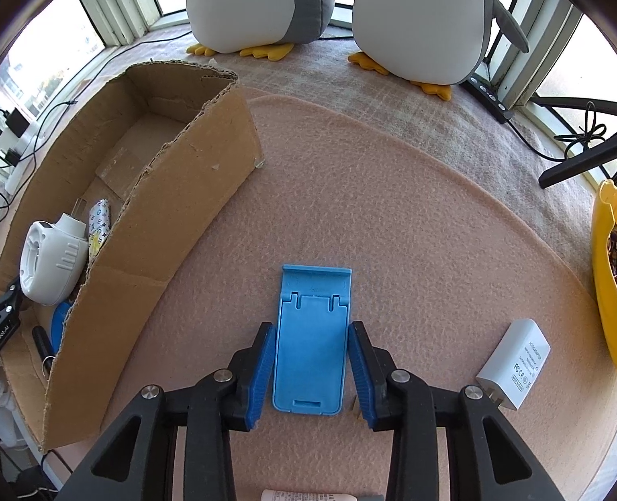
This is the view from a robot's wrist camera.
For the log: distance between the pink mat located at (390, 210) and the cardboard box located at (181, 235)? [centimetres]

I get 12 centimeters.

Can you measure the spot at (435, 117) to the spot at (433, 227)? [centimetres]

Estimated: 11 centimeters.

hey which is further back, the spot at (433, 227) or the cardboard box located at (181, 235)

The spot at (433, 227) sits farther back.

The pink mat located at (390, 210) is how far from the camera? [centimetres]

That's 14 centimeters.

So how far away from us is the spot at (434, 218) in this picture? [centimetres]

Around 14 centimeters.

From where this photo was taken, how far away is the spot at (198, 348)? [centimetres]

It's about 12 centimeters away.

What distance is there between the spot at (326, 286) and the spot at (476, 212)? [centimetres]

Looks like 12 centimeters.

